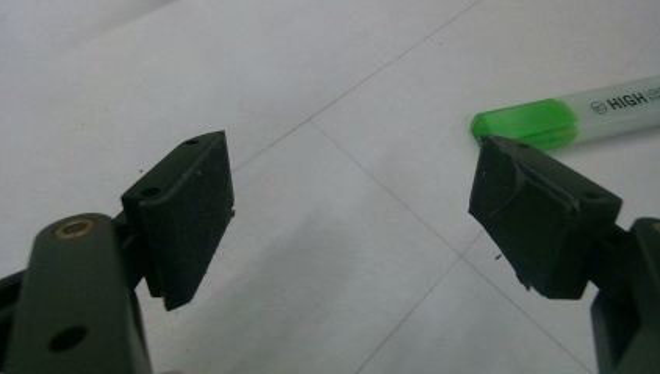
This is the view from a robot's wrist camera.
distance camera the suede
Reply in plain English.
I'd need a view that shows the suede, and this one doesn't.

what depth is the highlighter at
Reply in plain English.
About 6.2 in from the camera.

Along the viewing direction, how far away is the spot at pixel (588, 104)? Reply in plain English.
Around 6.2 in.

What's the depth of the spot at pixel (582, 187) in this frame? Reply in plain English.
I'd say 3.0 in.

